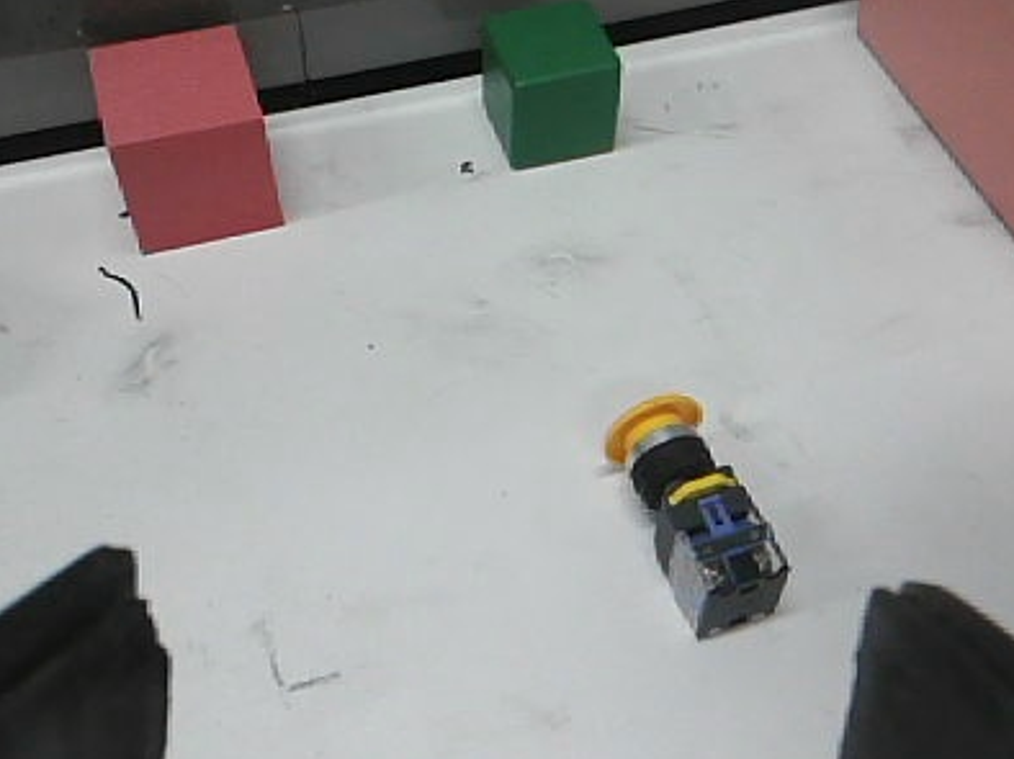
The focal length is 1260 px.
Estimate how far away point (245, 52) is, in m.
0.544
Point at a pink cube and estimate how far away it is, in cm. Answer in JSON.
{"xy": [184, 124], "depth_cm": 47.5}
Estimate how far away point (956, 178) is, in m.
0.548
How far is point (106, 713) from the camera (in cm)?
9.9
